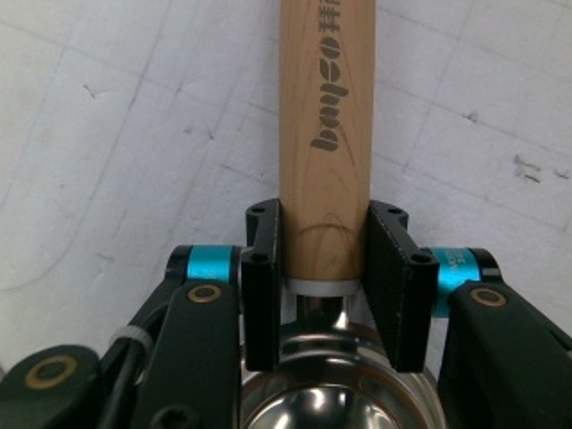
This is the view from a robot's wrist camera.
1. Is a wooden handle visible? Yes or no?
Yes
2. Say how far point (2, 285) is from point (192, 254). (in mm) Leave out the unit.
76
